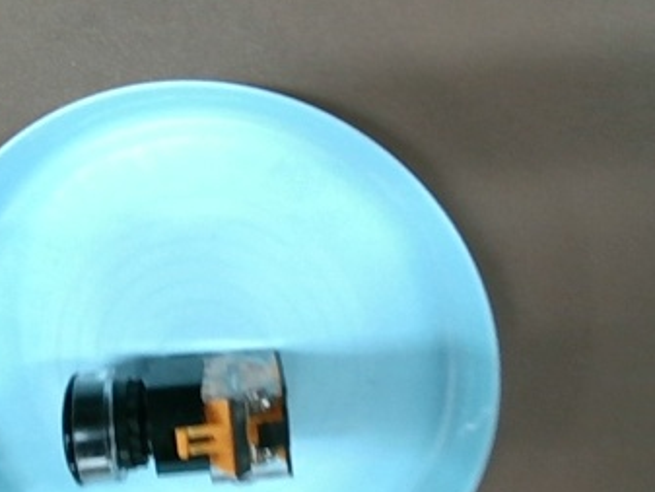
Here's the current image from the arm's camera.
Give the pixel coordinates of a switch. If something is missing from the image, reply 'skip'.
column 181, row 421
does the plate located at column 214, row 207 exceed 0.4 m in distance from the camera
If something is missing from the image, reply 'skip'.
no
